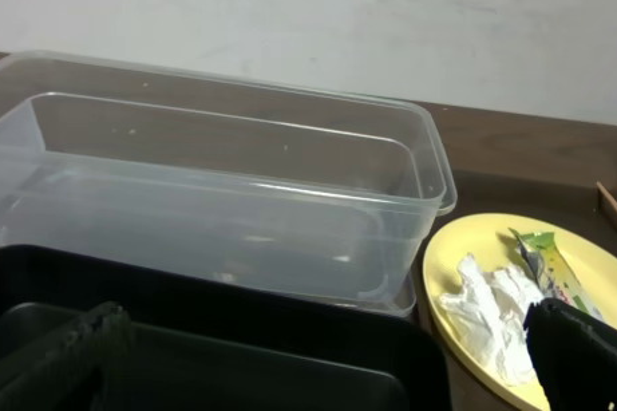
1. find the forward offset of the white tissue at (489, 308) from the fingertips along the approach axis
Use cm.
13.9 cm
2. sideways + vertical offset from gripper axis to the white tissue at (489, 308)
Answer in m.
0.104 m right; 0.129 m down
